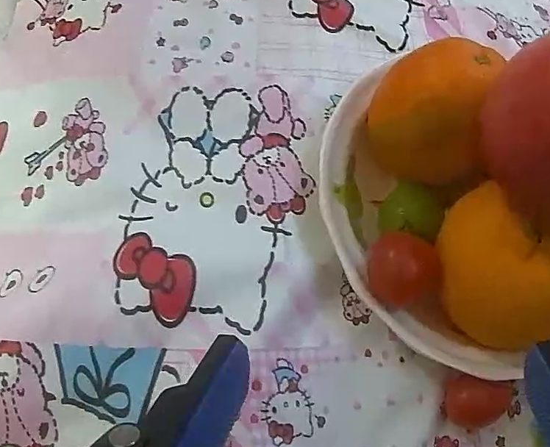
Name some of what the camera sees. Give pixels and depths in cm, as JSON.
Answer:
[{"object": "large orange", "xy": [431, 109], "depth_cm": 18.7}, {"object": "table", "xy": [104, 124], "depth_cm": 23.9}, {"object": "red tomato", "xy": [401, 267], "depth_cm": 18.5}, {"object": "green fruit", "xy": [409, 209], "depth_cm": 21.0}, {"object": "white bowl", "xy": [335, 198], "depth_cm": 21.5}]

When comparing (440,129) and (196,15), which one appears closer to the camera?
(440,129)

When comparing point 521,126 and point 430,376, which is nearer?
point 521,126

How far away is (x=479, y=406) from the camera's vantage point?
182 mm

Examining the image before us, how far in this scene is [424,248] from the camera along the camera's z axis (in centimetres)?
18.9

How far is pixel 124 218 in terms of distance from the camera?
0.724 ft

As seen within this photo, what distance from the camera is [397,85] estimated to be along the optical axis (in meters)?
0.201

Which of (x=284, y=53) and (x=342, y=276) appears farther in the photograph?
(x=284, y=53)

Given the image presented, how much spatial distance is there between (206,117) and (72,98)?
0.085 meters

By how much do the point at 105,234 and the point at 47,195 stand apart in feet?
0.146

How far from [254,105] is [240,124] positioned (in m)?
0.015

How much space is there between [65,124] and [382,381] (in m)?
0.219

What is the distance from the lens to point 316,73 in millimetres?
261

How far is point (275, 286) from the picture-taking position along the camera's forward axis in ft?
0.678

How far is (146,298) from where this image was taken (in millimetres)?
197

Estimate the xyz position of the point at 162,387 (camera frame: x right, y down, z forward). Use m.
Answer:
(-0.053, 0.071, 0.189)

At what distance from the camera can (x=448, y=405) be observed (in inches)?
7.44

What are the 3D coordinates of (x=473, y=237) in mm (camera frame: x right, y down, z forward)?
(84, 6, 178)
